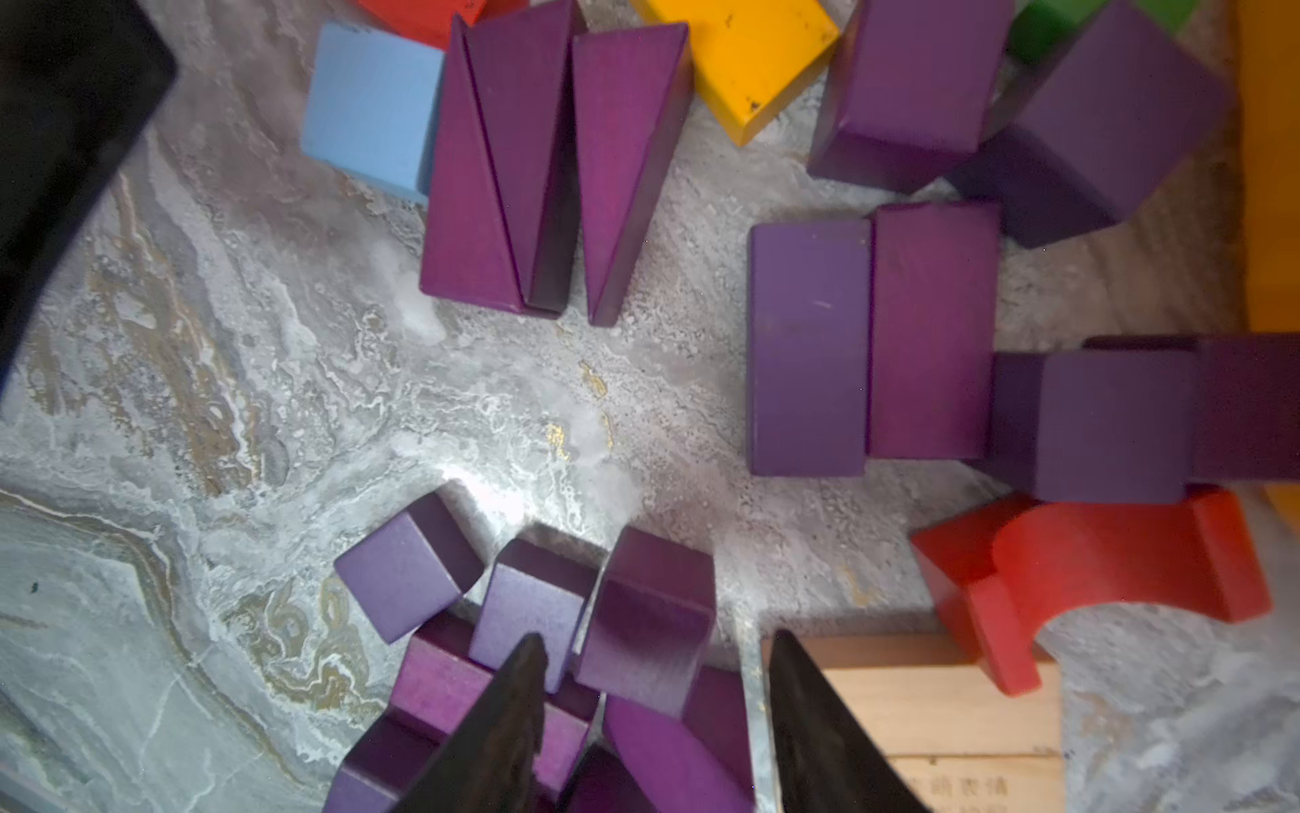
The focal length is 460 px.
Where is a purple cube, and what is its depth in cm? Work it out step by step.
Pixel: (408, 571)
Endpoints: (382, 525), (440, 611)
Size in pixels = √((440 − 382)² + (611 − 525)²) = 104 px
Real size ≈ 2.9 cm
Distance = focal length × real size ÷ size in pixels = 460 × 2.9 ÷ 104 = 12.8 cm
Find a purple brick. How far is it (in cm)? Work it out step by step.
Pixel: (810, 261)
Endpoints: (748, 346), (868, 348)
Size in pixels = √((868 − 748)² + (348 − 346)²) = 120 px
Real size ≈ 3.0 cm
Distance = focal length × real size ÷ size in pixels = 460 × 3.0 ÷ 120 = 11.5 cm
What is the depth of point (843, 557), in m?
0.14
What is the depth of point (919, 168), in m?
0.10
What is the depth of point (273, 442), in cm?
15.0
